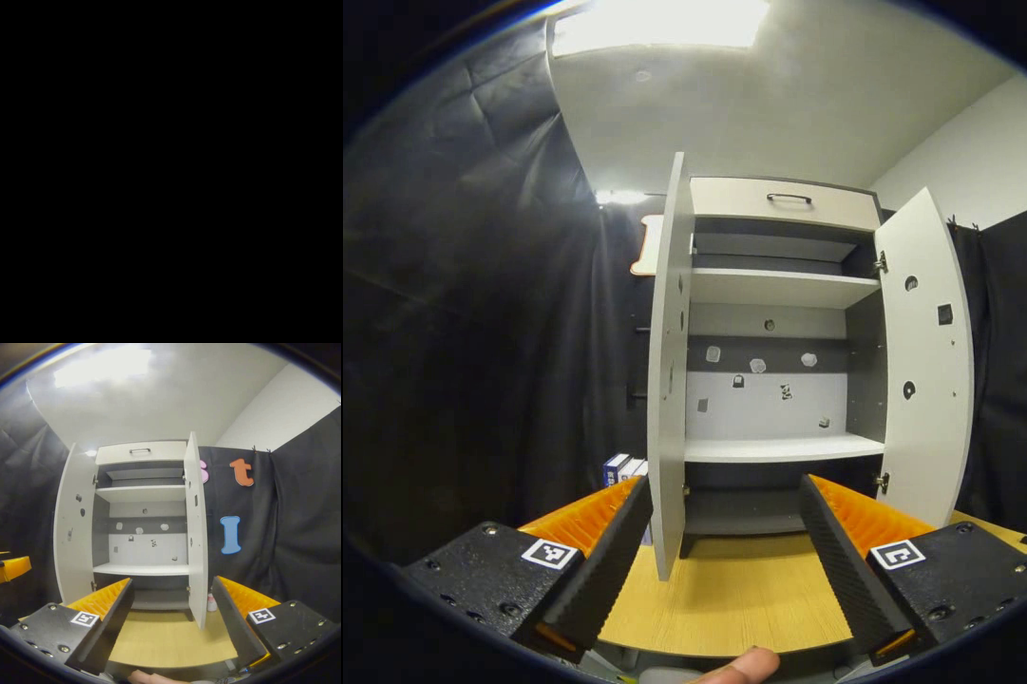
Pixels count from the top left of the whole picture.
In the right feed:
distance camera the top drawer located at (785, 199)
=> Somewhere near 65.8 centimetres.
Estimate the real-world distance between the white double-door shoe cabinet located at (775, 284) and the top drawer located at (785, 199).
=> Straight line: 25.4 centimetres.
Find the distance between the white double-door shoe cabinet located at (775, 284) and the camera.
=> The white double-door shoe cabinet located at (775, 284) sits about 70.7 centimetres away.
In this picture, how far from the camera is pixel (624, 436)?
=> It's 103.5 centimetres away.
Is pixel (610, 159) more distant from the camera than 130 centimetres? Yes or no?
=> yes
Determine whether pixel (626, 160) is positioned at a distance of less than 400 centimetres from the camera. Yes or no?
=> yes
